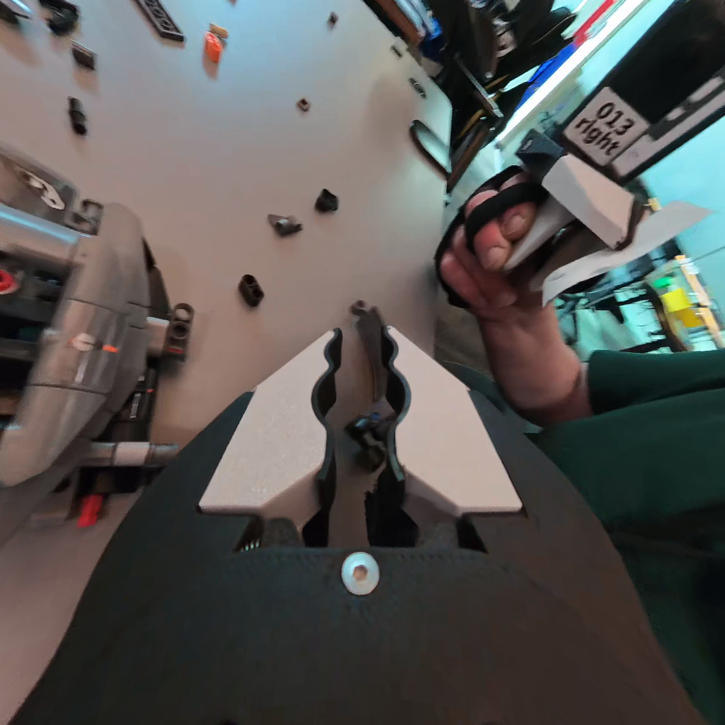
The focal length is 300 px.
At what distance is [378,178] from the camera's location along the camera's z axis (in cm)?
28.5

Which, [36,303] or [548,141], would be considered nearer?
[36,303]

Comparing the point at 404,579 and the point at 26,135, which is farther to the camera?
the point at 26,135

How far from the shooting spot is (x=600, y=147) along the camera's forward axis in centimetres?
21.4

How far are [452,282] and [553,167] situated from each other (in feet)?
0.329

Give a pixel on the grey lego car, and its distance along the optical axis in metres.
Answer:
(78, 333), 0.080 metres

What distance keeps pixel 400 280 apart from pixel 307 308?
9.8 cm

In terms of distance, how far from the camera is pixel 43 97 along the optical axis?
0.458 feet

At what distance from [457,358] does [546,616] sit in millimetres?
1522

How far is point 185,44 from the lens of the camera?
202 mm

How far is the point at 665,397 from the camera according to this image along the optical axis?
32.4 cm

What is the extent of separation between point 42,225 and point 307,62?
31.5 cm

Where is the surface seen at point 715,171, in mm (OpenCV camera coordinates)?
(1845, -997, 1589)

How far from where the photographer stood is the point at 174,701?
0.038m

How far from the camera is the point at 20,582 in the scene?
3.54 inches

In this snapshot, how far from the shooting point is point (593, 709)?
3.7 cm

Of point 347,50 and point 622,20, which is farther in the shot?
point 622,20

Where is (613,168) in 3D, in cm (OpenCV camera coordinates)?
(60.3, -46.6, 73.2)
